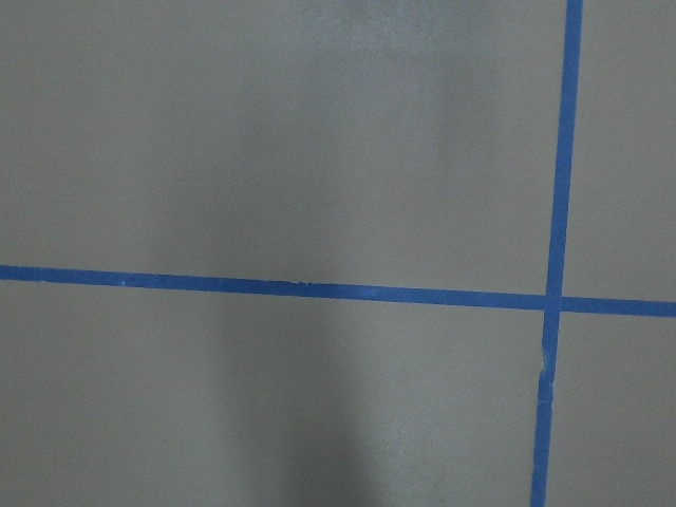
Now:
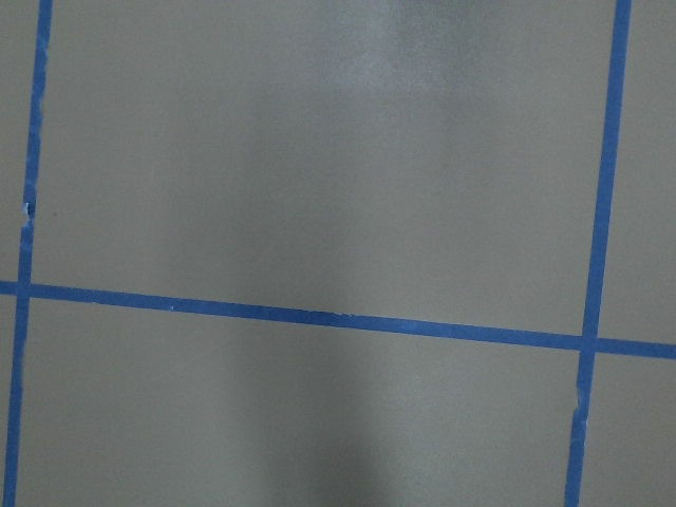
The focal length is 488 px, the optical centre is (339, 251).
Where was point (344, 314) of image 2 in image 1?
[301, 283]
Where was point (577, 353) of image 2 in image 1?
[542, 313]
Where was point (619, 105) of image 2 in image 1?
[577, 53]
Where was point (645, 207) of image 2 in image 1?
[607, 159]
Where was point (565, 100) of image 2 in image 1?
[521, 50]
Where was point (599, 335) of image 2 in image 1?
[563, 293]
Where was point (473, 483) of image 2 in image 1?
[440, 450]
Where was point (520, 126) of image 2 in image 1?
[475, 79]
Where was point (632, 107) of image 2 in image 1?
[590, 55]
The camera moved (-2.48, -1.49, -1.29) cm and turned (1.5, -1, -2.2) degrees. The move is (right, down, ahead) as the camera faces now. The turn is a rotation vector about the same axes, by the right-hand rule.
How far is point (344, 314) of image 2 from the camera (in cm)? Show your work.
Match in image 1: (301, 283)
Lens distortion: small
Corrected for the turn = (301, 283) rotated by (-1.5, 1, 2.2) degrees = (308, 294)
Shift in x = 308 - 344 = -36 px
Pixels from centre = 308 - 339 = -31 px
Depth = (focal length · move right - pixels from centre · move ahead) / shift = (488 · (-2.48) - (-31) · (-1.29)) / (-36) = (-1210.24 - 39.99) / (-36) = -1250.23 / (-36) = 34.7 cm
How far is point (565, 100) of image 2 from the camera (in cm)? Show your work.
Match in image 1: (521, 50)
Lens distortion: small
Corrected for the turn = (521, 50) rotated by (-1.5, 1, 2.2) degrees = (536, 71)
Shift in x = 536 - 565 = -29 px
Pixels from centre = 536 - 339 = 197 px
Depth = (focal length · move right - pixels from centre · move ahead) / shift = (488 · (-2.48) - 197 · (-1.29)) / (-29) = (-1210.24 - (-254.13)) / (-29) = -956.11 / (-29) = 33.0 cm
